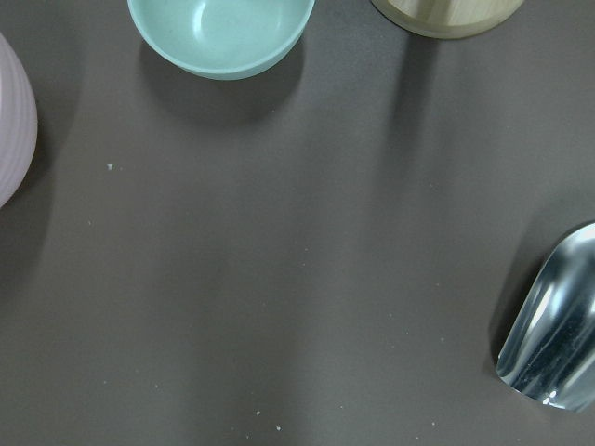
Q: Find the distance between the point at (x=3, y=135) and the camera. Answer in centimetres. Roughly is fine. Answer in a sentence.
A: I'd say 27 centimeters.
Q: What's the length of the vector from the point at (x=27, y=418) to the point at (x=523, y=326) (centimetres)? Roughly is fine. Tell me briefly.
A: Best guess: 39 centimeters.
Q: how far away is the point at (x=313, y=430) from the point at (x=127, y=16)
Answer in centimetres. Roughly is fine. Answer in a sentence.
A: That's roughly 37 centimeters.
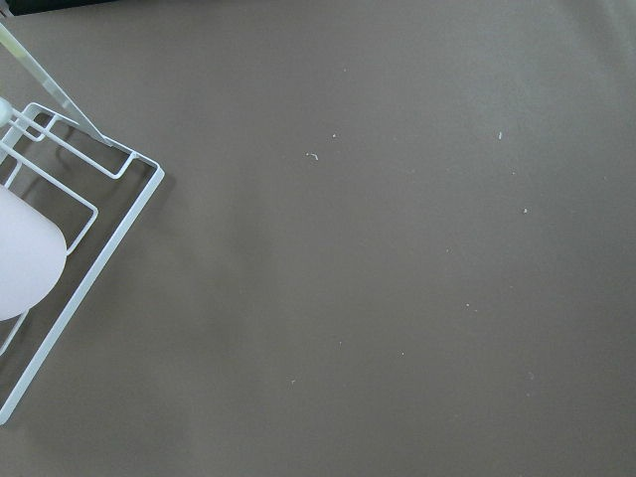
Q: Find the distance between the point at (x=166, y=326) and the camera. Answer in centimetres. Roughly is fine. Answer in a sentence.
A: I'd say 36 centimeters.
Q: What's the length of the vector from the point at (x=151, y=417) to the point at (x=166, y=326) (centimetres)? Roughly is fine. Tell me briefly.
A: Best guess: 7 centimeters.
Q: how far away is the point at (x=228, y=68) from the point at (x=61, y=113)
Answer in centimetres. Roughly is fine. Answer in a sentence.
A: That's roughly 15 centimeters.
